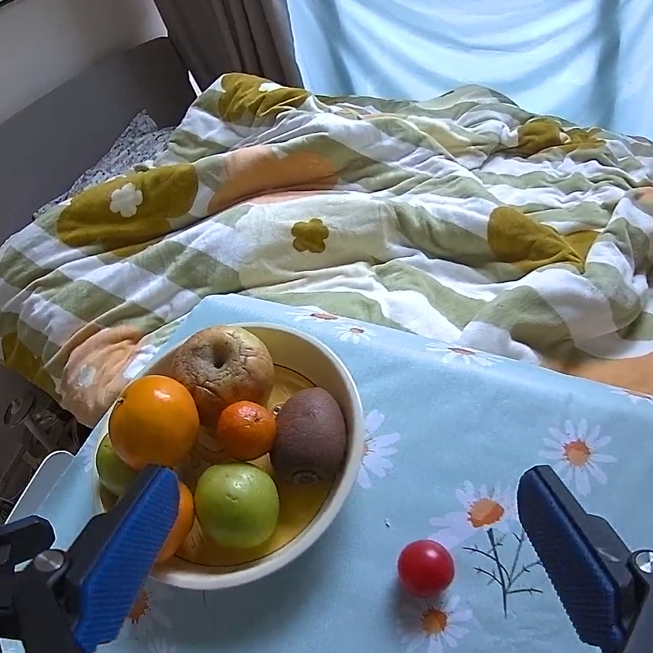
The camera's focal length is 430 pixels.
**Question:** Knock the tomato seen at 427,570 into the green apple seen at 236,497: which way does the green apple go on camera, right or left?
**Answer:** left

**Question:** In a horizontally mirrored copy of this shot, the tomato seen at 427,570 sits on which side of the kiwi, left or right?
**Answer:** left

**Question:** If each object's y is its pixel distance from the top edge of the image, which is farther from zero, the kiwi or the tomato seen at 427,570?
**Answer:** the tomato

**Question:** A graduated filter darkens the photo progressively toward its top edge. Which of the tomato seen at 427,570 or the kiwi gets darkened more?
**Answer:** the kiwi

